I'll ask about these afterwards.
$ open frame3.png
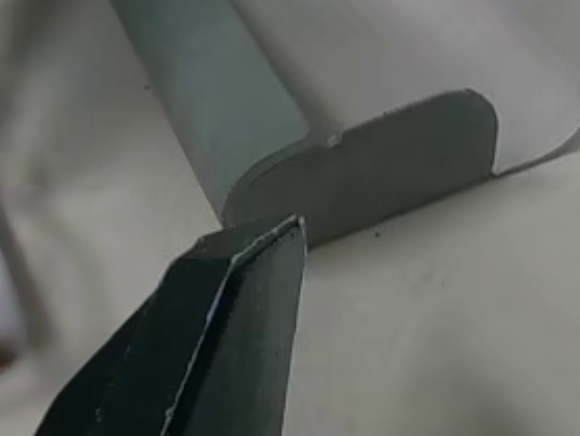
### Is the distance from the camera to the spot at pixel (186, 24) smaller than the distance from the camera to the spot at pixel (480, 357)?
no

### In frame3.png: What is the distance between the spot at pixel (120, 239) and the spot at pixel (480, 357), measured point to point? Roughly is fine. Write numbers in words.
seven centimetres

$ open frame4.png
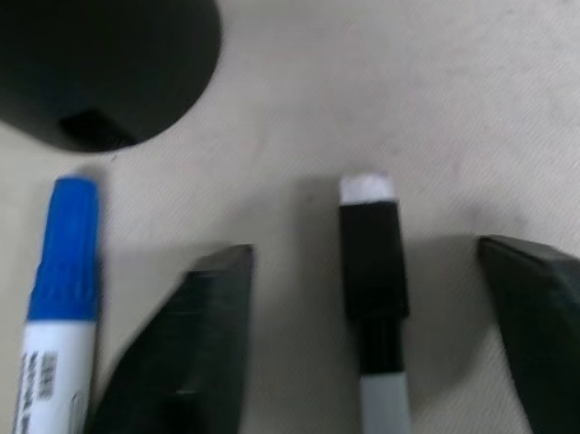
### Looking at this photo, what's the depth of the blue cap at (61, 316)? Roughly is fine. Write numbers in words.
eleven centimetres

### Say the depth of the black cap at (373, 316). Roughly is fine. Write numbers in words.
ten centimetres

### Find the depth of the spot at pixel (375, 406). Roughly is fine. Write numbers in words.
ten centimetres

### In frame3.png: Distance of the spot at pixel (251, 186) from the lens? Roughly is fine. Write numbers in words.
fifteen centimetres

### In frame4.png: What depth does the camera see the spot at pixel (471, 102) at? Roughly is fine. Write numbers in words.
twelve centimetres

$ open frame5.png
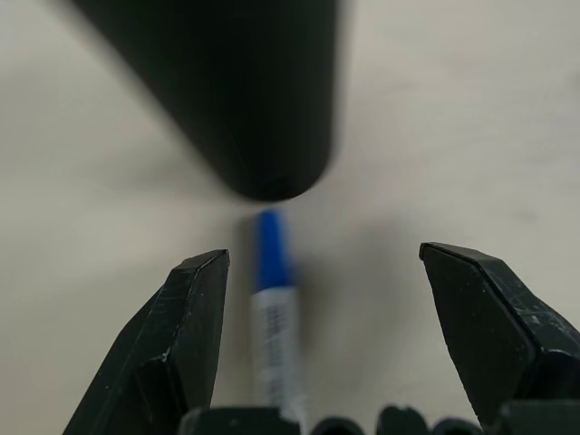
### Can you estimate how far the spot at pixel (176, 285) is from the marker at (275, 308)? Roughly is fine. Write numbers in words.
six centimetres

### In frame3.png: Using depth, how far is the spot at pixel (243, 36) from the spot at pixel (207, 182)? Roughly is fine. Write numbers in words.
three centimetres

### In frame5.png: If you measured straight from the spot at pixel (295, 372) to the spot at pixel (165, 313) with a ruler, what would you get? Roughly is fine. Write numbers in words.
six centimetres

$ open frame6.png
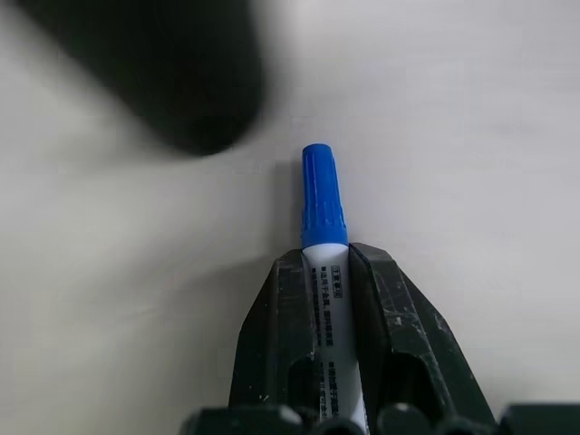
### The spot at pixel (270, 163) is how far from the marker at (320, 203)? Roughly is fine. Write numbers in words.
three centimetres

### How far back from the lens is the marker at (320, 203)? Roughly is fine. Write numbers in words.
ten centimetres

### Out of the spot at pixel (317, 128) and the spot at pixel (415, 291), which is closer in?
the spot at pixel (415, 291)

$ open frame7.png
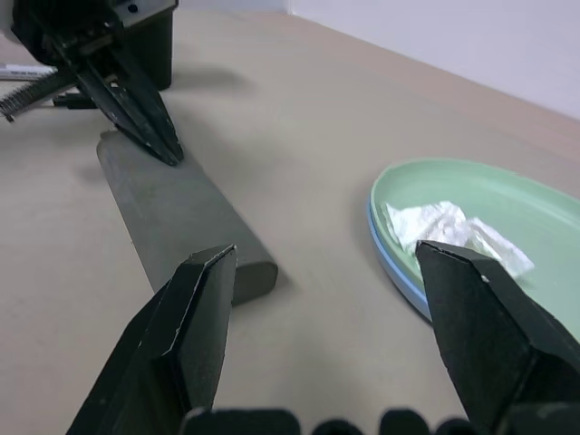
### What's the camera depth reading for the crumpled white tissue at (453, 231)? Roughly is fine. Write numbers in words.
twenty centimetres

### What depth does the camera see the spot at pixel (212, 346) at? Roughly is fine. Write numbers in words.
eight centimetres

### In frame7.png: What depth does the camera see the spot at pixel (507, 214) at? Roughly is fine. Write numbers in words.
twenty-eight centimetres

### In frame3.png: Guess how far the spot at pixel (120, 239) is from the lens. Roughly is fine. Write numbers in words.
seventeen centimetres

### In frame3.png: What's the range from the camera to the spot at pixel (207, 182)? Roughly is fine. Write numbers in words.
sixteen centimetres

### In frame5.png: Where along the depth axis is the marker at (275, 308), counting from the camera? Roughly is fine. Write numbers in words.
twelve centimetres

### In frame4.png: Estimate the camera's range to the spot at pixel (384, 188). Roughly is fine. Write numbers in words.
eleven centimetres

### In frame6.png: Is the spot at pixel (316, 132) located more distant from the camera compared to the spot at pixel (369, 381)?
yes

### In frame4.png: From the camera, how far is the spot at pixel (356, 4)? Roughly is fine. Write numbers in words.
thirteen centimetres

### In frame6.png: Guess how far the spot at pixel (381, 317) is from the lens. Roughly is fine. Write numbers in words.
seven centimetres

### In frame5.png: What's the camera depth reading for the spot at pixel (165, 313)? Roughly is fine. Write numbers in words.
seven centimetres

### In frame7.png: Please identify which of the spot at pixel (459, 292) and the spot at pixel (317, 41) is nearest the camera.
the spot at pixel (459, 292)

